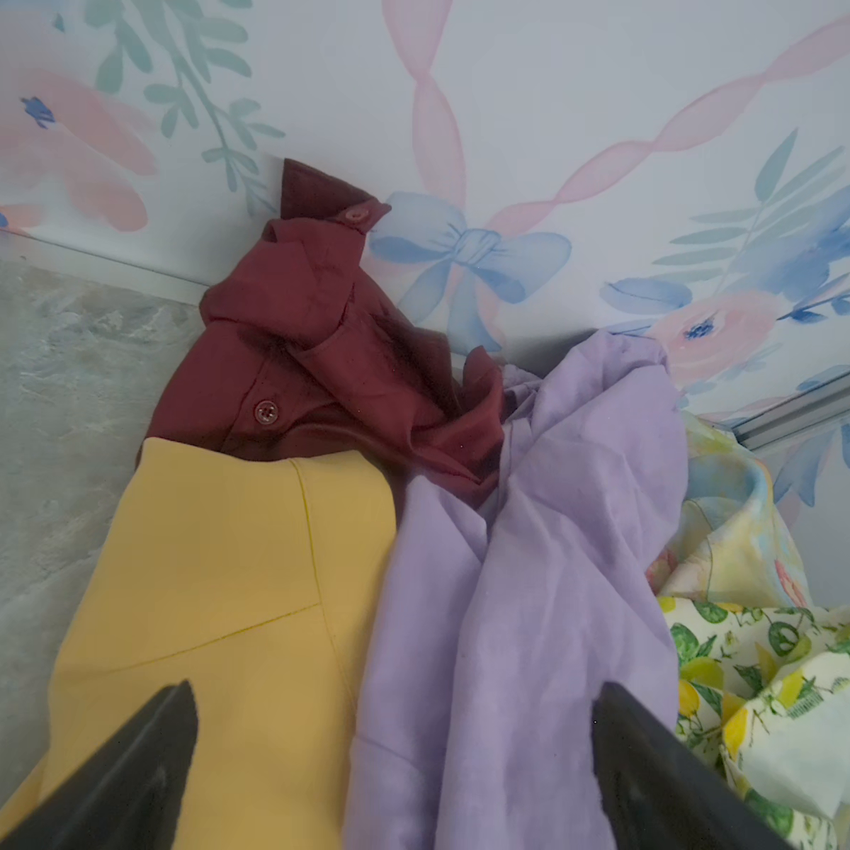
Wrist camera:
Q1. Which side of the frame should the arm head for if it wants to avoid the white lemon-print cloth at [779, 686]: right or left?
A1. Left

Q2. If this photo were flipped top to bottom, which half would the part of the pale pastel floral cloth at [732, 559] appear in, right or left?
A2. Right

